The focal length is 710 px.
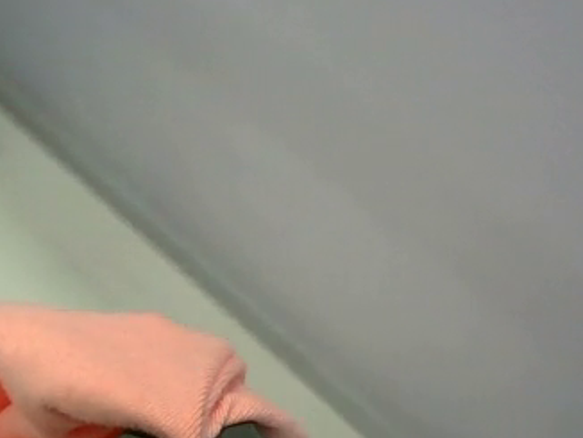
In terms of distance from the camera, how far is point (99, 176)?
875mm

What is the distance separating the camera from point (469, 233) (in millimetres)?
615

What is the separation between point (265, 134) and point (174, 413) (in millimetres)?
606

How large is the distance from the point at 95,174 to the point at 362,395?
422 millimetres

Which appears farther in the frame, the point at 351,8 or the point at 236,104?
the point at 236,104

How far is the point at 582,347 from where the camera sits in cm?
59.4

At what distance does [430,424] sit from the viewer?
0.718 meters

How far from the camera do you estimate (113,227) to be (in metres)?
0.835

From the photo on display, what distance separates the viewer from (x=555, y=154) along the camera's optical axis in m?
0.551

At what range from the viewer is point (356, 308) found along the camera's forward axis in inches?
28.30

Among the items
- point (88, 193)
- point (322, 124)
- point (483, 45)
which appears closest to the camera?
point (483, 45)

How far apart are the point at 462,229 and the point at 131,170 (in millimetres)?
409

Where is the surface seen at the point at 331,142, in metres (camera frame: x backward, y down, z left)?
(-0.663, -0.068, -0.034)

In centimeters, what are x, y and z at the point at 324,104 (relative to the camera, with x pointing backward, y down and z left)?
(-65.2, -10.1, -2.7)

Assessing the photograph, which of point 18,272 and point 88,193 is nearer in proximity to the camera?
point 18,272

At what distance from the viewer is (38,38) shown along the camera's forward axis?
2.808 feet

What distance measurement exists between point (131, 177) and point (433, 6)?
0.427 m

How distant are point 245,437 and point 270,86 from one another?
23.53 inches

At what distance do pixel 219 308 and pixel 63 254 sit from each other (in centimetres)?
18.9

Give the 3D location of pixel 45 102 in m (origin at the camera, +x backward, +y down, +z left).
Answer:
(-0.899, -0.151, 0.319)

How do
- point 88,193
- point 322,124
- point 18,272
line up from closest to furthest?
point 322,124 → point 18,272 → point 88,193

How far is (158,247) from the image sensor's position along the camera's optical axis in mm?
839

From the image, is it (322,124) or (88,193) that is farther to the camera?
(88,193)
